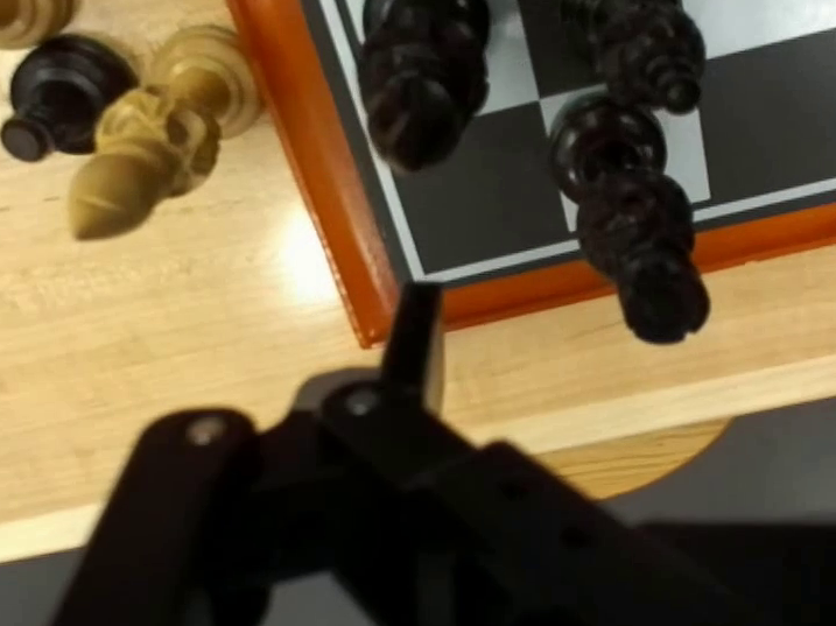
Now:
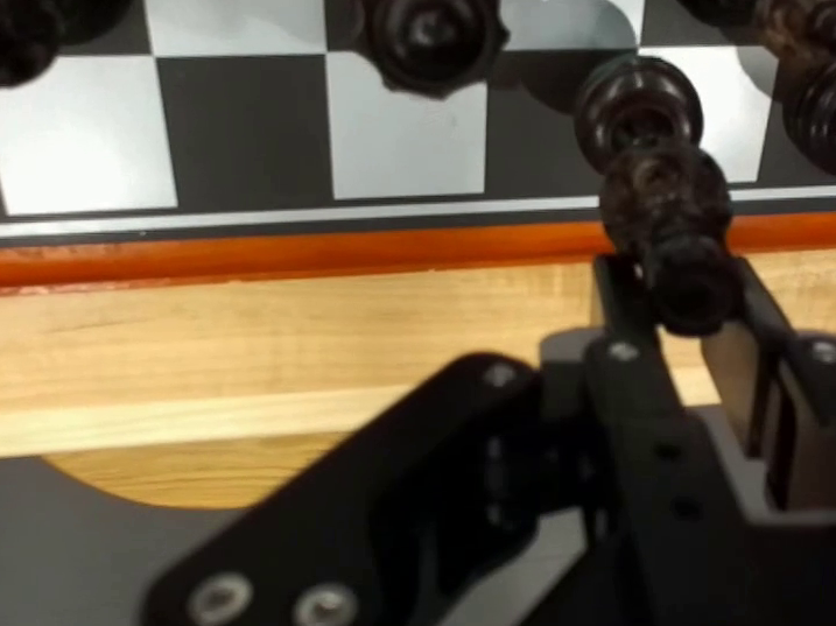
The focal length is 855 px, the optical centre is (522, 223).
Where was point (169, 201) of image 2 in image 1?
[704, 194]
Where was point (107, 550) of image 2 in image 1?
hidden
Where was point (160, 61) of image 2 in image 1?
hidden
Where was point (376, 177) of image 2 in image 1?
out of view
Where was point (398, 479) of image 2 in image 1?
on the gripper
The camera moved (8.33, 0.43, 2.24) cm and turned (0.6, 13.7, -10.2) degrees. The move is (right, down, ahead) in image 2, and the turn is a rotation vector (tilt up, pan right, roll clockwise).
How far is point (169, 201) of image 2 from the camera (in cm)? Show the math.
Same point in image 1: (704, 194)
Lens distortion: small
Corrected for the turn = (704, 194) rotated by (-0.6, -13.7, 10.2) degrees = (499, 217)
Disparity in x = 499 - 169 = 330 px
Pixels from centre = 499 - 522 = -23 px
Depth = (focal length * move right - pixels from centre * move ahead) / disparity = (855 * 8.33 - (-23) * 2.24) / 330 = (7122.15 - (-51.52)) / 330 = 7173.67 / 330 = 21.7 cm
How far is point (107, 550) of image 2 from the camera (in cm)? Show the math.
Same point in image 1: hidden, so can't triangulate
Depth by eye ~ 148.5 cm
